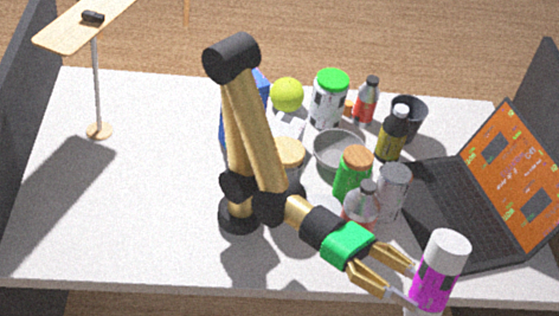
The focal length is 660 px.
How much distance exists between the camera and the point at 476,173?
1.481 m

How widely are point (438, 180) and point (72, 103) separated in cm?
84.1

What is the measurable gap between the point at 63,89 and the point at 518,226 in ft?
3.443

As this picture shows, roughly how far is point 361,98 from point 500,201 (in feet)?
1.239

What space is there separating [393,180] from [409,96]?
1.030 ft

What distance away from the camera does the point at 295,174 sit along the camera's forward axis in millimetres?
1289

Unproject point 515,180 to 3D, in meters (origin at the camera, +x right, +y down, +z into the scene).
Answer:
(0.495, 0.047, 1.391)

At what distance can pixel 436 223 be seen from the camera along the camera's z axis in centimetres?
138.7

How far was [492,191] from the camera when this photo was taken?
1.439 metres

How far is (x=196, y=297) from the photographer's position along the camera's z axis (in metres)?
1.997

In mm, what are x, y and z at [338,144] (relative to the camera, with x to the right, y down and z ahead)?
(134, -30, 1511)

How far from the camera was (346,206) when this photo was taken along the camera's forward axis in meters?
1.248

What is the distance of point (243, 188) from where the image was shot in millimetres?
1215

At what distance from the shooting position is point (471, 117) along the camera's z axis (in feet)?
5.438

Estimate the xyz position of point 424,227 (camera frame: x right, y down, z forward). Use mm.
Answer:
(298, 143, 1374)

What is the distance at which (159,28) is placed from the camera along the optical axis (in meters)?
2.882

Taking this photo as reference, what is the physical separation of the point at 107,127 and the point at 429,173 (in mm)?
720

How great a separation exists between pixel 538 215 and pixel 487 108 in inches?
16.98
